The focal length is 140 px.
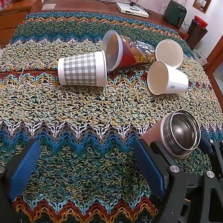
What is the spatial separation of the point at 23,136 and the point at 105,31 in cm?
37.0

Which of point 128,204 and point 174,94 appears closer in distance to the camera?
point 128,204

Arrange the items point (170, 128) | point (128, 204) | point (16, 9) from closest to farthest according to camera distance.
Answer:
1. point (170, 128)
2. point (128, 204)
3. point (16, 9)

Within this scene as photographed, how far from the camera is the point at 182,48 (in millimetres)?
461

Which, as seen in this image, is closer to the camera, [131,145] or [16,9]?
[131,145]

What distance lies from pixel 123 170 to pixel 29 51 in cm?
34.1

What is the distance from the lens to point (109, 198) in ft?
0.626

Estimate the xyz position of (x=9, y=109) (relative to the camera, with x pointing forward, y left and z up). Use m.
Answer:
(0.210, 0.188, 0.001)

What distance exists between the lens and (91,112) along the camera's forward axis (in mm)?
250

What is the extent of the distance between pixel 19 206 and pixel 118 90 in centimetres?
28.4

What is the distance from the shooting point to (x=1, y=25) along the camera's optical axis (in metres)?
0.811

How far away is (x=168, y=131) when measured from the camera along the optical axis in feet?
0.522

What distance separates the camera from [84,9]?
1043 millimetres

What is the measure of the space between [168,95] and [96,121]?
0.619ft

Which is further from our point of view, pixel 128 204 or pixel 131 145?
pixel 131 145

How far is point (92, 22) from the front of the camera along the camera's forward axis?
396 mm

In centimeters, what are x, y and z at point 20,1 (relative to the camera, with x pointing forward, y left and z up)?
(79.8, 81.1, 106.6)

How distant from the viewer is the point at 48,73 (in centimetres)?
26.8

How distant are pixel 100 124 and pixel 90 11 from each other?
4.076 feet

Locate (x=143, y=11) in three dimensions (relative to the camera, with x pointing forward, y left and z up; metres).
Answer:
(1.221, -0.406, 1.080)

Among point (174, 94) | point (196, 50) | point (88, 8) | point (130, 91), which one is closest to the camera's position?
point (130, 91)

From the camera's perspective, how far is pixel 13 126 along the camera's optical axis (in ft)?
0.659

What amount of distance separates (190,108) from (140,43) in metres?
0.202
